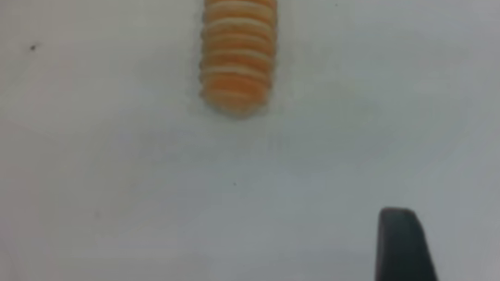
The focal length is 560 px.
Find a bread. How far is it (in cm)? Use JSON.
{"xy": [237, 35], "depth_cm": 45.3}
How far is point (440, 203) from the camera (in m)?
0.434
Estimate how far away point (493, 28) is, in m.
0.506
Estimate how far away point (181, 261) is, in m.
0.417
